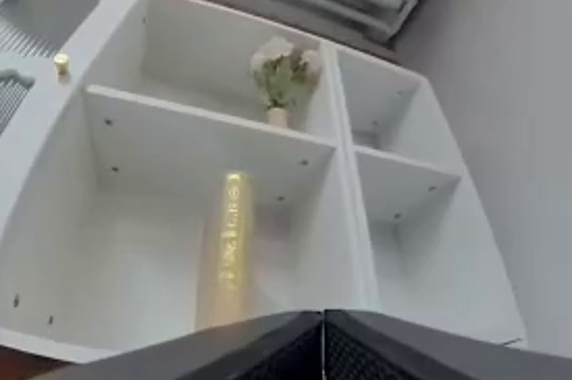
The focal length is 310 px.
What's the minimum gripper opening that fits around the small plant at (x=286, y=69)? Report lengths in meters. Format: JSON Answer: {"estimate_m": 0.143}
